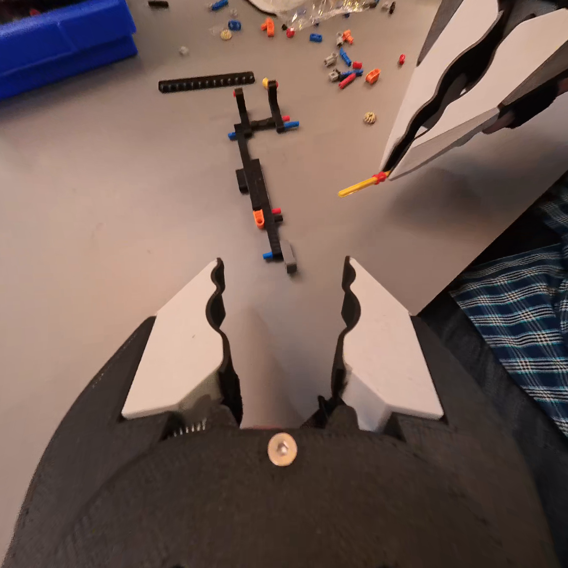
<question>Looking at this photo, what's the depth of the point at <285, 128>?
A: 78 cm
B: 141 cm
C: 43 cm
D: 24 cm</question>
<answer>D</answer>
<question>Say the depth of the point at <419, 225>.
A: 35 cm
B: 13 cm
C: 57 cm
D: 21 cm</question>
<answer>D</answer>
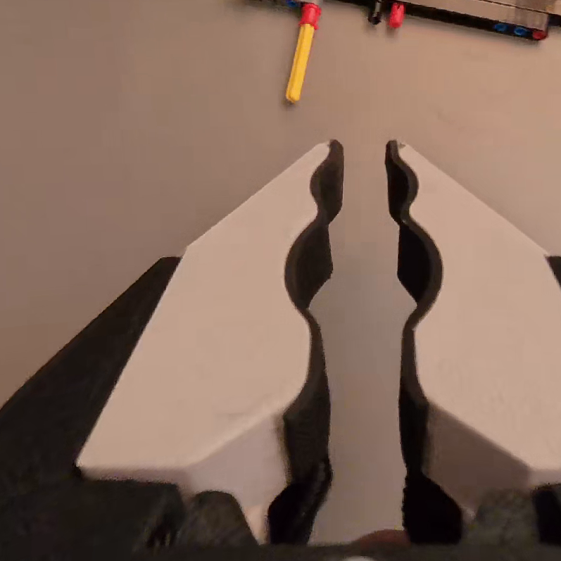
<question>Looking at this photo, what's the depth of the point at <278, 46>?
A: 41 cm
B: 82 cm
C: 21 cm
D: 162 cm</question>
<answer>C</answer>
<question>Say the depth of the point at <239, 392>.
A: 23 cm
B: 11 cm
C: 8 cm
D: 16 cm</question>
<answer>C</answer>
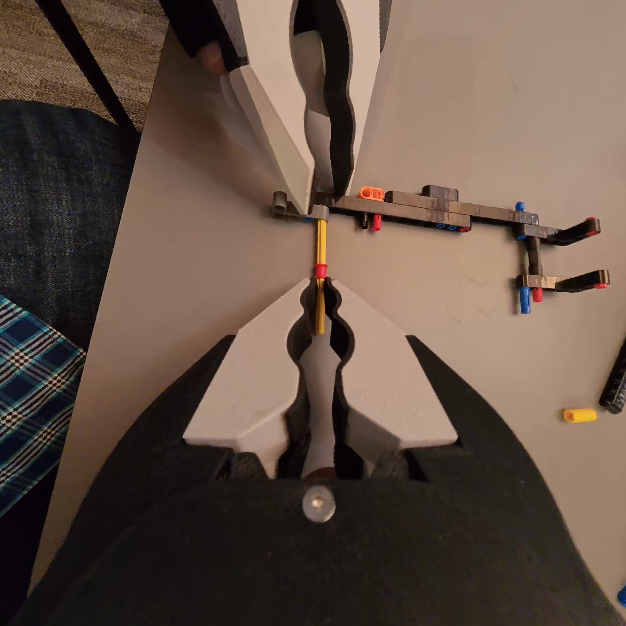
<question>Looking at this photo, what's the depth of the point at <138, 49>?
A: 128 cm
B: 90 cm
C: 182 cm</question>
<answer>B</answer>
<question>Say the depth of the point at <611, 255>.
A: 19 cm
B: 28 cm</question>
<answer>A</answer>
